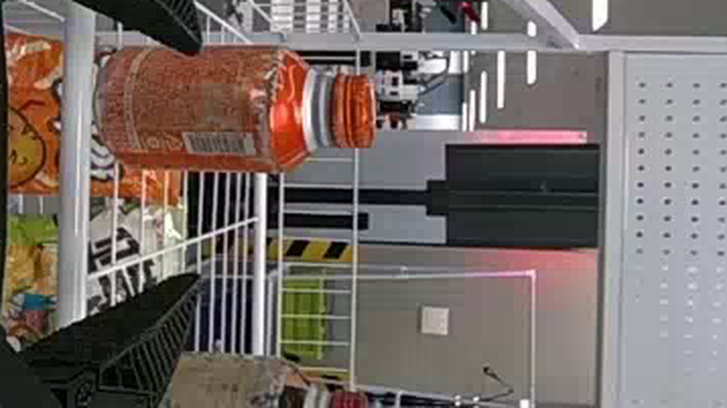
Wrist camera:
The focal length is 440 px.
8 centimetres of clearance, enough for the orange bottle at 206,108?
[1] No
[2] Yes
[2] Yes
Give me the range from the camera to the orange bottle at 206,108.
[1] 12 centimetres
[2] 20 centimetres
[2] 20 centimetres
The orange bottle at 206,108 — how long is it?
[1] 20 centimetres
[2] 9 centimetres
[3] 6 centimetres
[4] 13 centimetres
[4] 13 centimetres
